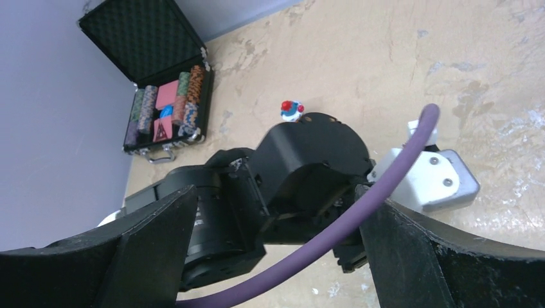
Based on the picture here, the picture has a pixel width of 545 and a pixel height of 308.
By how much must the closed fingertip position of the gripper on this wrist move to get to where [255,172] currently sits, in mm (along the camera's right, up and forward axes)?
(-13, 16, 44)

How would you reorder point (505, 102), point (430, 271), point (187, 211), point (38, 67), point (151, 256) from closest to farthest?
point (430, 271), point (151, 256), point (187, 211), point (505, 102), point (38, 67)

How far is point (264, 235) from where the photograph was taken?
21.6 cm

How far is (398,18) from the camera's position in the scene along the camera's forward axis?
48.6cm

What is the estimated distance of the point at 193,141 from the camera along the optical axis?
0.648m

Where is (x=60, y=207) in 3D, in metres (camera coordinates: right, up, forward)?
(-0.540, -0.123, 0.684)

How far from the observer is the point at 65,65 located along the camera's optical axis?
71.8 cm

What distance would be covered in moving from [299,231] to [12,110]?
75.0 centimetres

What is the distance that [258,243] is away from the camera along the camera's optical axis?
20.1 cm

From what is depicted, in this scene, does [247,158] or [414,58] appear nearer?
[247,158]

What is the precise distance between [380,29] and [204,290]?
596 mm

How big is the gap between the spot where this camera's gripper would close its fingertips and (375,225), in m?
0.053

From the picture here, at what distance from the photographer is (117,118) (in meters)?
0.825

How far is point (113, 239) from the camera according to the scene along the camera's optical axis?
7.5cm

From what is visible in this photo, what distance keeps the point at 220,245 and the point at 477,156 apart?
36.3 centimetres

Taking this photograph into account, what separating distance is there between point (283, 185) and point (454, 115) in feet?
1.139

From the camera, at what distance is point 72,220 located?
705 millimetres

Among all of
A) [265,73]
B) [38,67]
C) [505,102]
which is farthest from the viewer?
[38,67]

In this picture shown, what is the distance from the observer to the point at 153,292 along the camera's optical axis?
96 millimetres

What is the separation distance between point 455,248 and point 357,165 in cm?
11.6

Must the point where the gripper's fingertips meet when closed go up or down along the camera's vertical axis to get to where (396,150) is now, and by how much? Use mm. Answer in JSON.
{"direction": "up", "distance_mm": 32}

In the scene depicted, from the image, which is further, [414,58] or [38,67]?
[38,67]

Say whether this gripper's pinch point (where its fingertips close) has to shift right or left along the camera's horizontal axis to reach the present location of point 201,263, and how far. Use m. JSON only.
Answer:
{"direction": "left", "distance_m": 0.046}

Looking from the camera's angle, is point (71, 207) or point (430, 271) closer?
point (430, 271)

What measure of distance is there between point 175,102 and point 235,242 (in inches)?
23.38

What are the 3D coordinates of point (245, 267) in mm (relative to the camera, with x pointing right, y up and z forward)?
(-24, -80, 202)

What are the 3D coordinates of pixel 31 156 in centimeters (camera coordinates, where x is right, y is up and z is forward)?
(-57.5, 0.2, 64.2)
